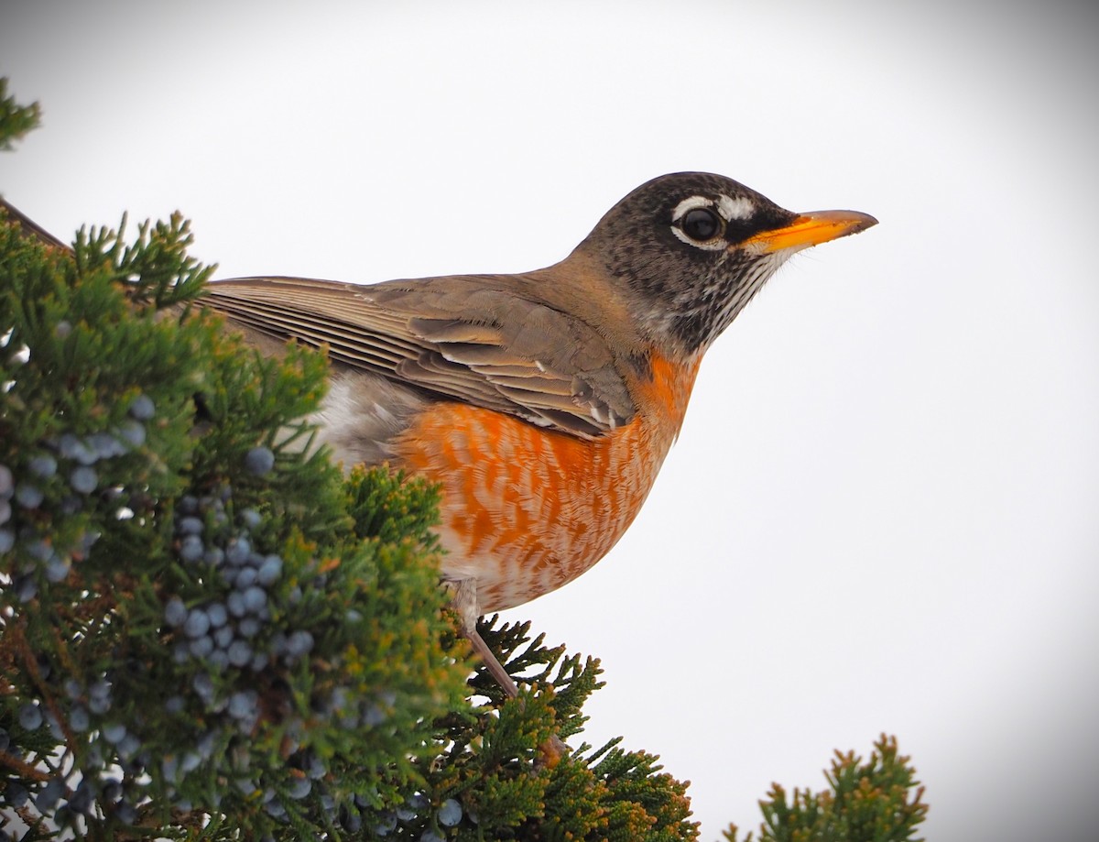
How far off is the point at x=96, y=333 from whoever took this picture (centimetres)?
=> Approximately 16.8 centimetres.
ok so the bird near x=537, y=376 and the point at x=255, y=691, which one is further away from the camera in this shot
=> the bird near x=537, y=376
What's the depth to the point at x=607, y=459 (centimetres)?
=> Around 27.6 centimetres.
